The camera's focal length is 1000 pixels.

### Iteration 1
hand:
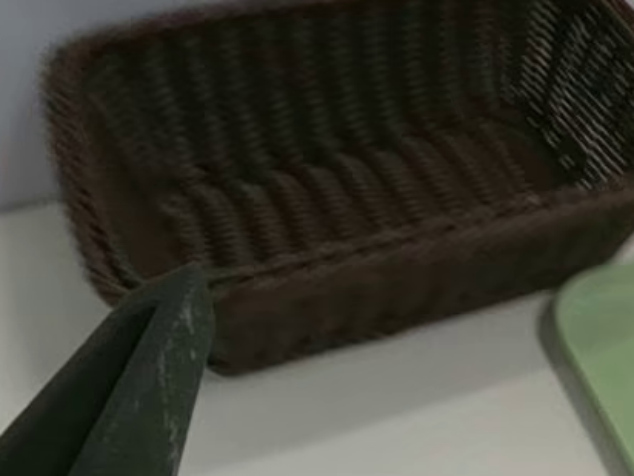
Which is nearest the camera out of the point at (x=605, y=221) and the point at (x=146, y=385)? The nearer one is the point at (x=146, y=385).

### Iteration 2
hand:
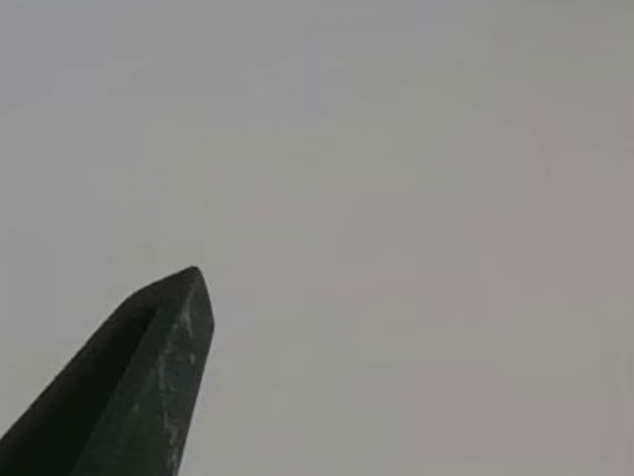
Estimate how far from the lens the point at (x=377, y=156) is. I'd say 311 mm.
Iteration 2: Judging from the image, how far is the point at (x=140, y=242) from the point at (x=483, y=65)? My estimate is 135 mm.
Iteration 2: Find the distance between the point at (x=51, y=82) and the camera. That's 367 mm.
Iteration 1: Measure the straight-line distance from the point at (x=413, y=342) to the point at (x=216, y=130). Best guess: 166 mm.
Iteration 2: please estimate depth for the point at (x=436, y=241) I'd estimate 275 mm.
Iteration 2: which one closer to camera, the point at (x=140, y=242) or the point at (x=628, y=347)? The point at (x=628, y=347).
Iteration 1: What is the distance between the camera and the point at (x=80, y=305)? 554 mm or so.
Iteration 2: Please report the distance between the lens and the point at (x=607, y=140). Estimated at 303 mm.
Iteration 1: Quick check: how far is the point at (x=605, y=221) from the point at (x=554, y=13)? It's about 161 mm.
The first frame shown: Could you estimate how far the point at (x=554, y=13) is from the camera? The depth is 570 mm.
